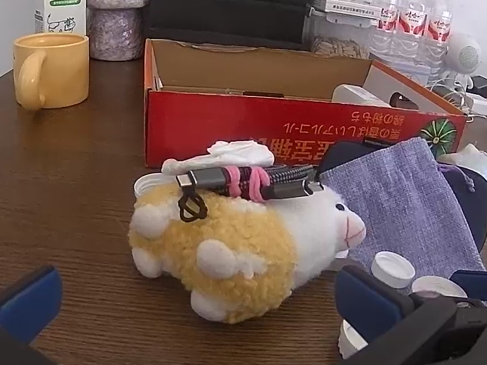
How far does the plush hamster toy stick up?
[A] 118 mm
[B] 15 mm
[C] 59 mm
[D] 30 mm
[C]
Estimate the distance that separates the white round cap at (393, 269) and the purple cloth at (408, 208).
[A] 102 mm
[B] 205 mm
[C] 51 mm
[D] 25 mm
[C]
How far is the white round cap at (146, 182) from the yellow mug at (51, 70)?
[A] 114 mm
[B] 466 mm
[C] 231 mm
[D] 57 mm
[C]
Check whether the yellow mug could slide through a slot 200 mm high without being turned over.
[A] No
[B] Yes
[B]
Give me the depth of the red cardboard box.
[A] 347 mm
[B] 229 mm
[A]
